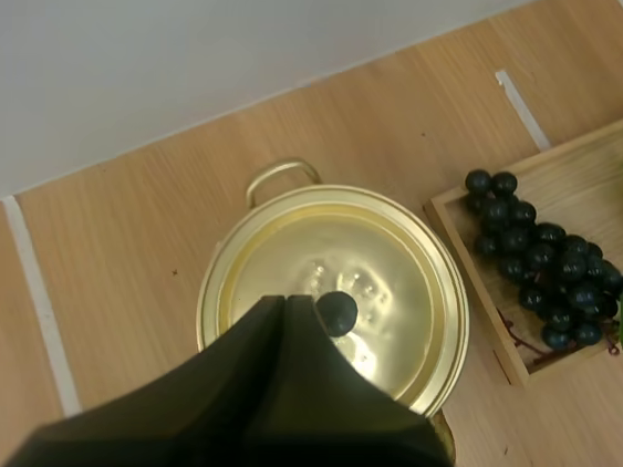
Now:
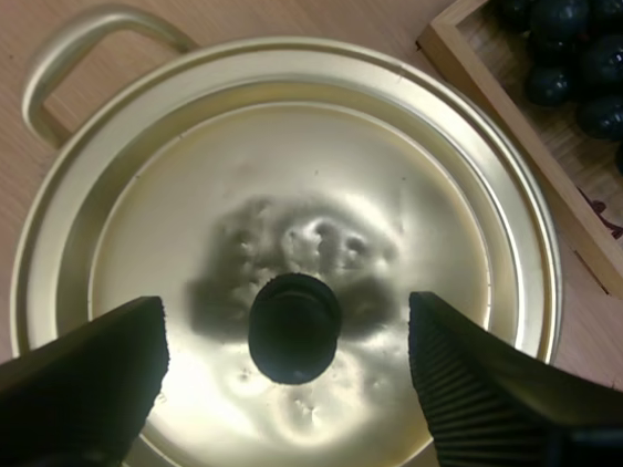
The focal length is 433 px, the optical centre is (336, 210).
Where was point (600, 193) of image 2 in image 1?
[511, 316]
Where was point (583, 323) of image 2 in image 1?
[492, 400]
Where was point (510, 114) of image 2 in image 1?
[464, 256]
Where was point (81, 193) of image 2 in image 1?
[254, 232]
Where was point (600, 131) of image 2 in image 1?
[508, 275]
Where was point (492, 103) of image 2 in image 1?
[455, 248]
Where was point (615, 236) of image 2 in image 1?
[516, 345]
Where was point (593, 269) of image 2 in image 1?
[502, 364]
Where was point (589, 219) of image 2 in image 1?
[500, 328]
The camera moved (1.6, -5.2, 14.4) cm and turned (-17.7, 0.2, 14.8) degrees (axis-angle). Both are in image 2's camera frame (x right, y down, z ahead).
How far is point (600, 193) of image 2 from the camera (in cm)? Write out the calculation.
Match in image 1: (511, 316)
Lens distortion: small
Without the rotation = (511, 316) rotated by (17.7, -0.2, -14.8) degrees = (511, 134)
Parallax in x = 511 - 600 = -89 px
Pixels from centre = 511 - 336 = 175 px
Depth = (focal length × move right - pixels from centre × move ahead) / parallax = (433 × 1.6 - 175 × 14.4) / (-89) = (692.8 - 2520) / (-89) = -1827.2 / (-89) = 20.5 cm
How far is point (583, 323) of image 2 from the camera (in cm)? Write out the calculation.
Match in image 1: (492, 400)
Lens distortion: small
Without the rotation = (492, 400) rotated by (17.7, -0.2, -14.8) degrees = (504, 215)
Parallax in y = 215 - 323 = -108 px
Pixels from centre = 215 - 210 = 5 px
Depth = (focal length × move down - pixels from centre × move ahead) / parallax = (433 × (-5.2) - 5 × 14.4) / (-108) = (-2251.6 - 72) / (-108) = -2323.6 / (-108) = 21.5 cm
